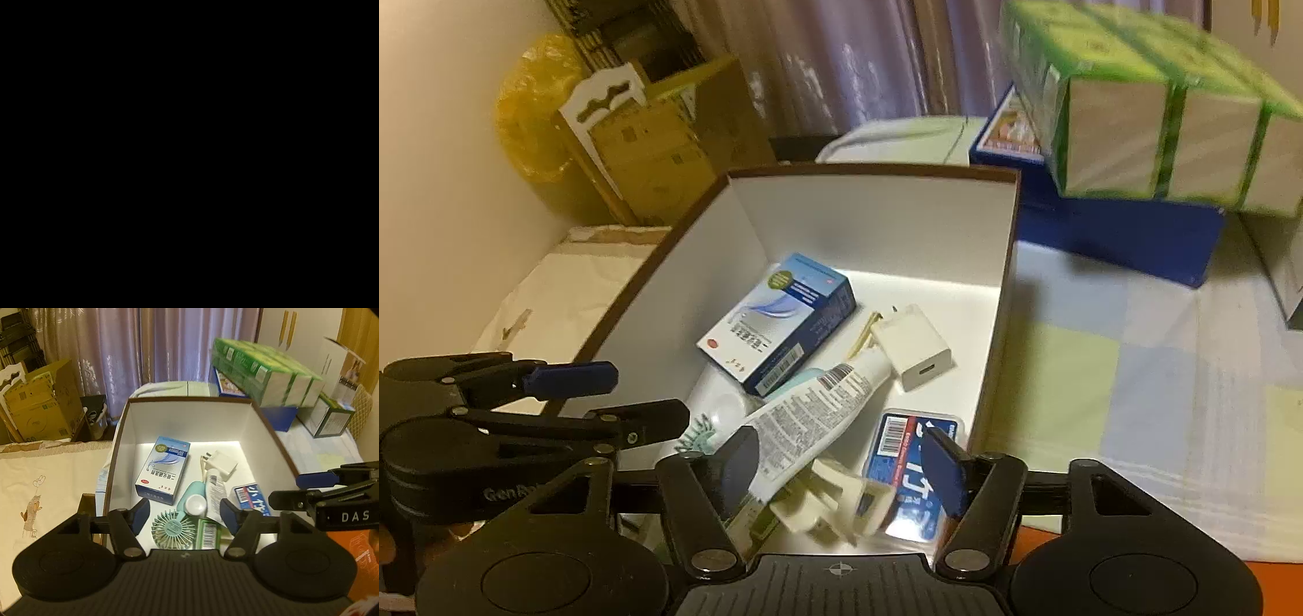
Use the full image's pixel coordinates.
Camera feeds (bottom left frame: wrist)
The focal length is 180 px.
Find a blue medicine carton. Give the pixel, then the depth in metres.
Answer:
(163,469), 0.294 metres

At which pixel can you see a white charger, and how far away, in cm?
(222, 462), 33.3 cm

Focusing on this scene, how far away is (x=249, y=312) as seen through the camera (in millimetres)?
926

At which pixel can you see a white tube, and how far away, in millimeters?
(214, 491), 263 millimeters

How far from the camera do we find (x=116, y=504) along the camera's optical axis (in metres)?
0.201

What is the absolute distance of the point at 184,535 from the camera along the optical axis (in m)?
0.229

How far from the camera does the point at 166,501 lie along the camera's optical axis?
0.284 metres

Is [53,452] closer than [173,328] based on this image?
Yes

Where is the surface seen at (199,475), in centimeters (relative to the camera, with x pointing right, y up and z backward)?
(2.7, -3.3, -34.0)

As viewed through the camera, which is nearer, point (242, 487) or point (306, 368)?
point (242, 487)

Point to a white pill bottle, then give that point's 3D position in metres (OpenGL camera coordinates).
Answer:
[195, 505], at (0.013, -0.059, -0.220)

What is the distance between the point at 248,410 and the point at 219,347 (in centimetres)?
23.9

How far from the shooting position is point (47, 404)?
662 mm

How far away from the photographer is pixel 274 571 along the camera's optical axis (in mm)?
45

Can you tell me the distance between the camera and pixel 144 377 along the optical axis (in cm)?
129.0

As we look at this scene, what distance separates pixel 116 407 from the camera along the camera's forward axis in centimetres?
153.9

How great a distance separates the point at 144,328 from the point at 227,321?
1.973 ft

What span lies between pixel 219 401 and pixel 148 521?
0.253m

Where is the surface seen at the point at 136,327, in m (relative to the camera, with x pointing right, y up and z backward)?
(-0.354, 0.962, -0.997)

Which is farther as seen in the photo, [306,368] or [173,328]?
[173,328]

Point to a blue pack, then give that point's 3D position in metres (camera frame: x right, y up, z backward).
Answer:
[251, 500], at (0.109, -0.069, -0.273)

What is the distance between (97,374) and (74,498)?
3.850 ft

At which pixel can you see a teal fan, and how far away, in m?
(174,529), 0.233 m
